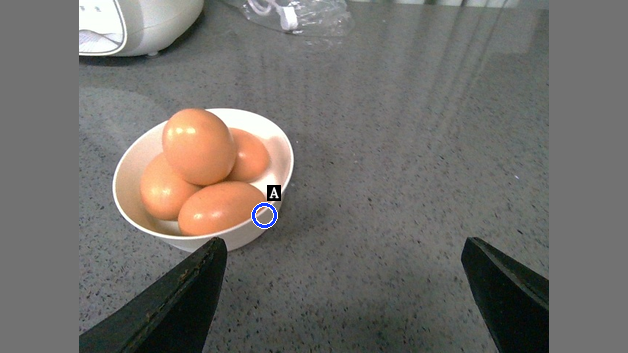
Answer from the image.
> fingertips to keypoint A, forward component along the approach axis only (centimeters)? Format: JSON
{"answer_cm": 6.9}
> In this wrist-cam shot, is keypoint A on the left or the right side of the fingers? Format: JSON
{"answer": "left"}
